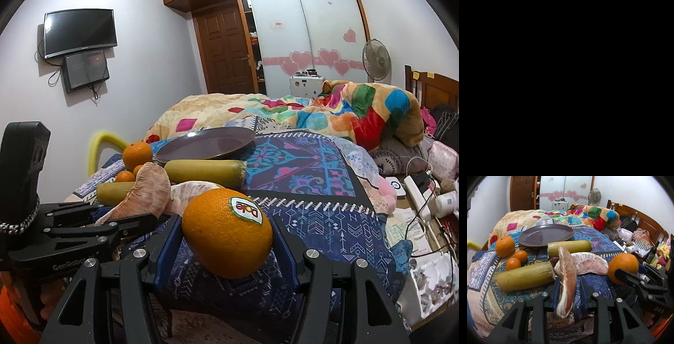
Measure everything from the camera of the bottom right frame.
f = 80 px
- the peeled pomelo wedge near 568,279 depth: 9.9 centimeters
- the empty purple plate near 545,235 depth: 26.2 centimeters
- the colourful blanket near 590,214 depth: 72.0 centimeters
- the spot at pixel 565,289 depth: 8.8 centimeters
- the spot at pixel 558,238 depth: 24.5 centimeters
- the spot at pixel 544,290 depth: 11.9 centimeters
